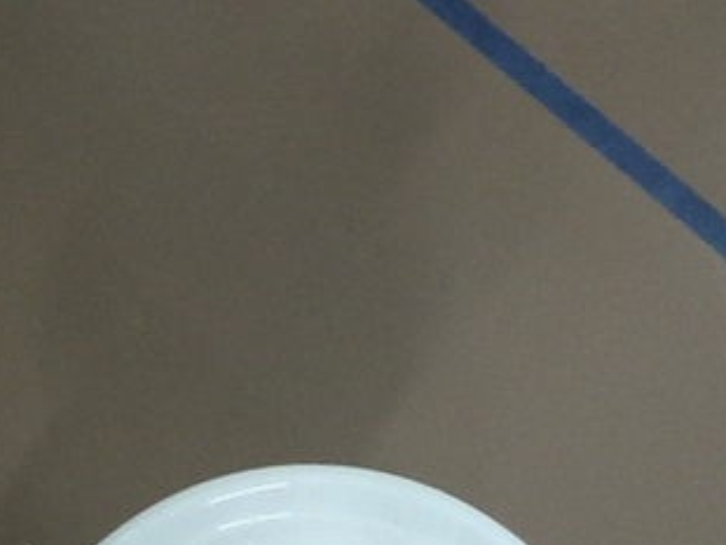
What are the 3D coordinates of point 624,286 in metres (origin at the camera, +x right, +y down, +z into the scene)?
(0.076, 0.004, 0.330)

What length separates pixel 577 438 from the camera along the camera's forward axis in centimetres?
32.3

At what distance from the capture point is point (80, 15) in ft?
1.06

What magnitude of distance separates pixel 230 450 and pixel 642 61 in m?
0.17

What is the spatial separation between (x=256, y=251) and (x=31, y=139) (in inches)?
2.96

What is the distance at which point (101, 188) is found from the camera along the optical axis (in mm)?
318

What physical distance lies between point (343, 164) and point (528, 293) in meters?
0.07

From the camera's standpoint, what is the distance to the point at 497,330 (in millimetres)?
325

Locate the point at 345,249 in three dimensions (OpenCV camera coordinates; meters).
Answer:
(-0.005, -0.007, 0.323)

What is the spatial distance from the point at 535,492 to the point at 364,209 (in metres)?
0.10

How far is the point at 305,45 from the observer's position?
0.33m

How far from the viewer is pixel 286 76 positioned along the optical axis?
1.077 ft

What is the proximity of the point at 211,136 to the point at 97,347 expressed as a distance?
2.81 inches

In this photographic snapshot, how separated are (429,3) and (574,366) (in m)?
0.12

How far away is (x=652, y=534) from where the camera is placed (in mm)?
322

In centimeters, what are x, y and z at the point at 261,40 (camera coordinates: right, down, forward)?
(-3.1, -7.0, 32.9)

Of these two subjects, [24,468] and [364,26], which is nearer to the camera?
[24,468]

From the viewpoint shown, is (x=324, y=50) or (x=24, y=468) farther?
(x=324, y=50)

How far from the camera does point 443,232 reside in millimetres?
327

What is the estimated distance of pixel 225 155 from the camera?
32.3cm
